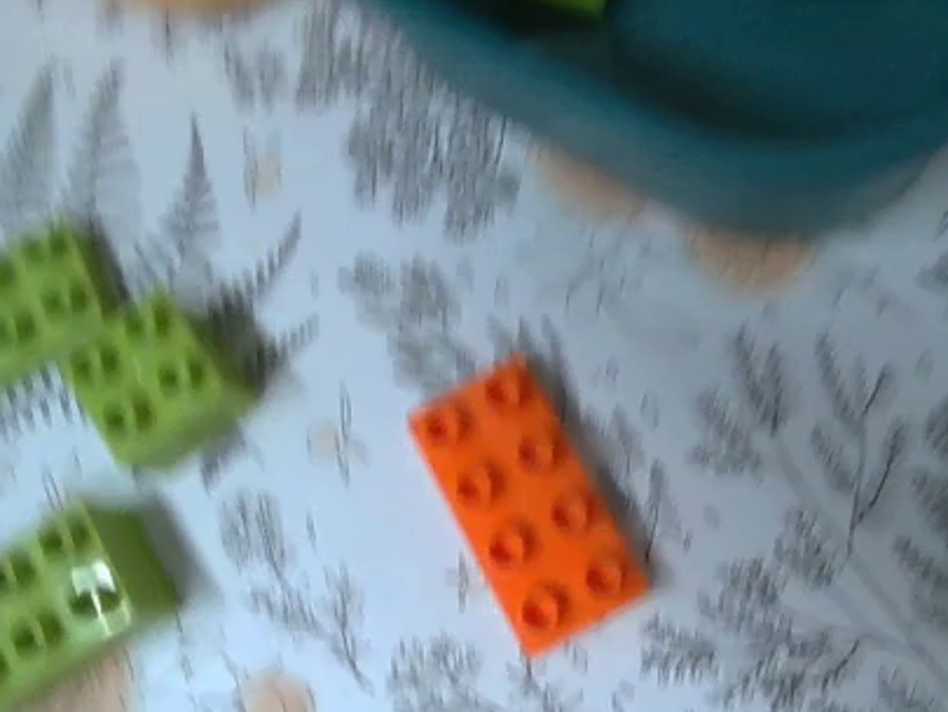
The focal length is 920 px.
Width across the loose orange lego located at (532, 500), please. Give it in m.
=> 0.033 m
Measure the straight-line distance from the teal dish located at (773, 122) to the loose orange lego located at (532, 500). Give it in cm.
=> 10.8 cm
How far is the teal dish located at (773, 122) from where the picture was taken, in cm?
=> 22.0 cm
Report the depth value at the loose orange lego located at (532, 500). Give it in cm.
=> 20.8 cm
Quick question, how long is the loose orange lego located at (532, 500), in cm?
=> 6.3 cm
